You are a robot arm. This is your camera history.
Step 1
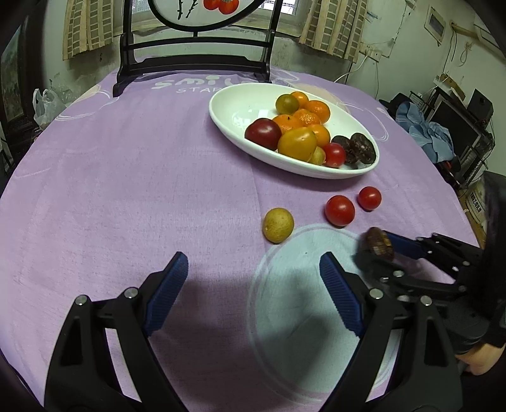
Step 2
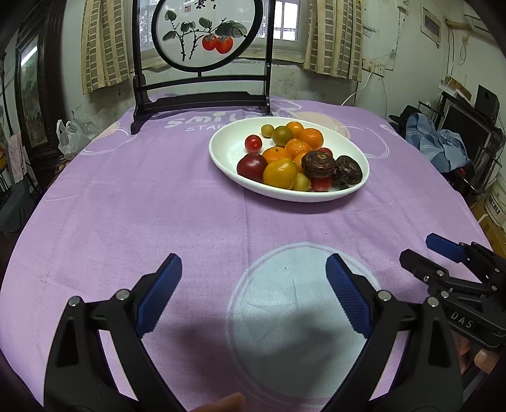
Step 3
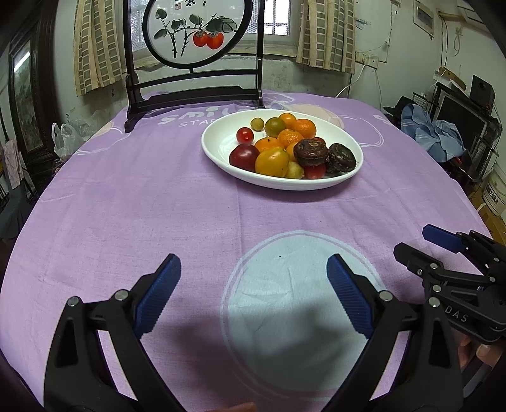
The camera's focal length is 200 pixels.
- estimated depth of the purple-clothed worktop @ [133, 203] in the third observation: 215 millimeters
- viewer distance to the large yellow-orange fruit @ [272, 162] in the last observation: 203 millimeters
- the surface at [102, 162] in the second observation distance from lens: 286 millimeters
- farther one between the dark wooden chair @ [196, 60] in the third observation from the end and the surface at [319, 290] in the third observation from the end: the dark wooden chair @ [196, 60] in the third observation from the end
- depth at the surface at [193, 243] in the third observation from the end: 145 millimeters
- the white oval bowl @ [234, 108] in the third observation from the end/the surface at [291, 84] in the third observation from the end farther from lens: the surface at [291, 84] in the third observation from the end
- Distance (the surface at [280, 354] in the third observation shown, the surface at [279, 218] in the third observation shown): 137 millimeters
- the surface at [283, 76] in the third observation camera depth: 938 millimeters
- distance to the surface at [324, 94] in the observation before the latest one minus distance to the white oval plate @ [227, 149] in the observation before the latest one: 683 millimeters
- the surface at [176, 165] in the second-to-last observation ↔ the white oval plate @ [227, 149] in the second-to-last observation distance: 87 millimeters
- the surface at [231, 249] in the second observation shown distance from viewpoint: 189 millimeters
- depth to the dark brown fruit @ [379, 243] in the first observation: 146 millimeters
